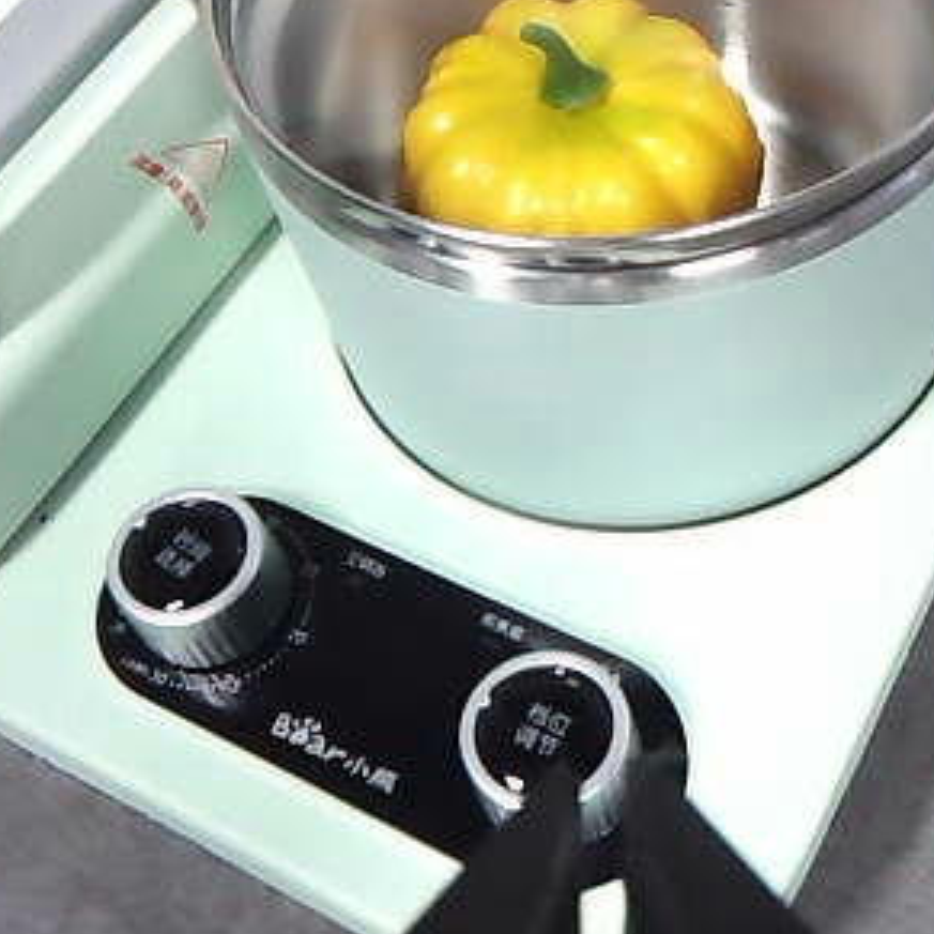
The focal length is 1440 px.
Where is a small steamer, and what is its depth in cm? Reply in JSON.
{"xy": [637, 357], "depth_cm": 25.8}
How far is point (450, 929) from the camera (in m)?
0.092
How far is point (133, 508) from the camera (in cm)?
32.7
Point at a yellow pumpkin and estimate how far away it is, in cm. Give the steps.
Pixel: (582, 120)
Edges: (406, 113), (749, 113)
Apparent size = 749 - 406 = 343 px
Physical size ≈ 7.5 cm
Distance = focal length × physical size / apparent size = 1440 × 7.5 / 343 = 31.5 cm
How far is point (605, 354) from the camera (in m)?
0.257
